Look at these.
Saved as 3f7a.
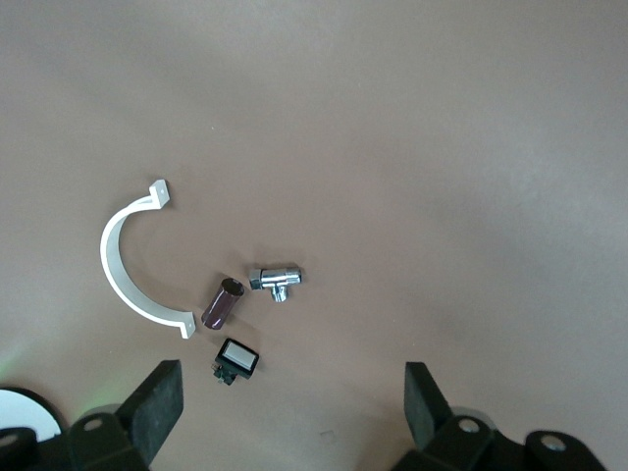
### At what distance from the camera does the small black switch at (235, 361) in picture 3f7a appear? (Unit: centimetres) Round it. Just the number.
48

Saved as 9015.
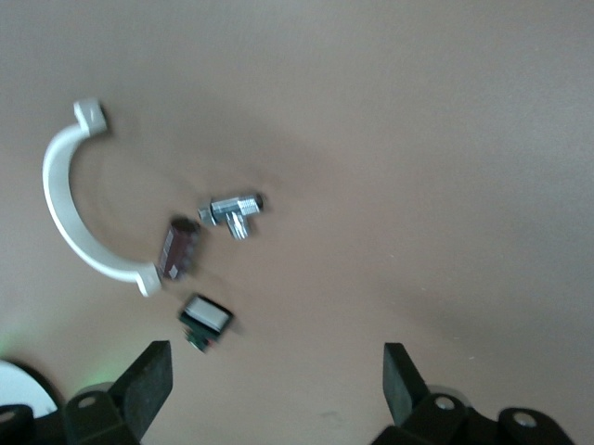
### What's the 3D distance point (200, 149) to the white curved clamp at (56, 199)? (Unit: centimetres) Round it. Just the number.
18

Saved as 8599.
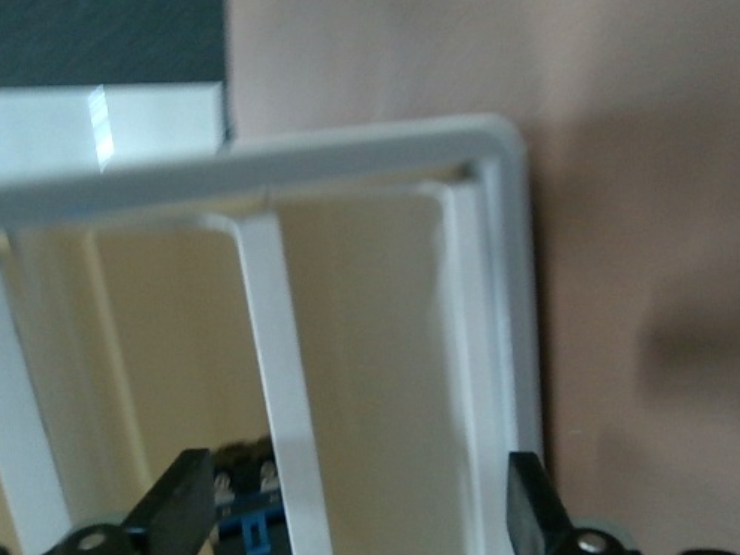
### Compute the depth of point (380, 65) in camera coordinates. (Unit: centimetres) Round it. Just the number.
28

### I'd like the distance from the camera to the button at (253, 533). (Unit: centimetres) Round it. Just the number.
21

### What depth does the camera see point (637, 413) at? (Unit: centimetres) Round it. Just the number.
17

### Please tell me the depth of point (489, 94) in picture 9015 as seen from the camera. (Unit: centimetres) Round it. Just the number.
25

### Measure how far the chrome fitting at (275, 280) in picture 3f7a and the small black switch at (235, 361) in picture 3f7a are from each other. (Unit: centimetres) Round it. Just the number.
13

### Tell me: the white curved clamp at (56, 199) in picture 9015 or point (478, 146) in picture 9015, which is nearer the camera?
point (478, 146) in picture 9015

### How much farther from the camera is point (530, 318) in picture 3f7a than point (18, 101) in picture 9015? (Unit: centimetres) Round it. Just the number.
7

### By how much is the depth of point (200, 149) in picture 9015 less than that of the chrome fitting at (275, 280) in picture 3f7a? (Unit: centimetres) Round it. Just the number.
10

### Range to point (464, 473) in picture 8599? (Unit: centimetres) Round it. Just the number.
26

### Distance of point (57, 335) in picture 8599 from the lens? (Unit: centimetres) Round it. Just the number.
20

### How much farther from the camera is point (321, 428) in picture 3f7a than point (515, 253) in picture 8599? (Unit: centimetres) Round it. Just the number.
35

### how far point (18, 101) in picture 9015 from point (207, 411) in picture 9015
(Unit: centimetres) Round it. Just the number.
42

